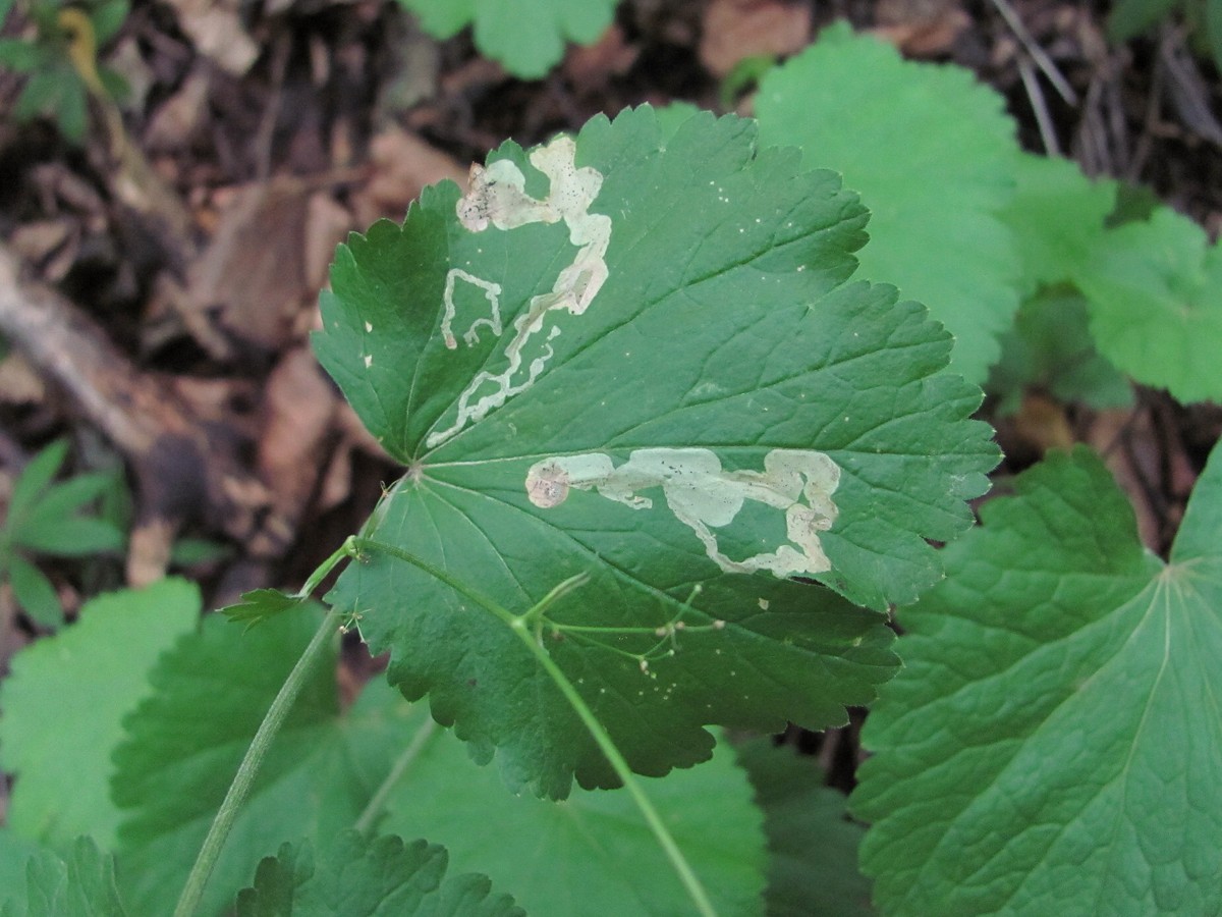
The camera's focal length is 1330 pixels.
Query: Let's figure out how wide the small green leaflet at (643, 445) is.
[1] 13.9cm
[2] 7.0cm
[3] 27.5cm
Result: 2
Query: What's the camera's distance to the small green leaflet at (643, 445)?
[1] 9.2cm
[2] 14.3cm
Result: 2
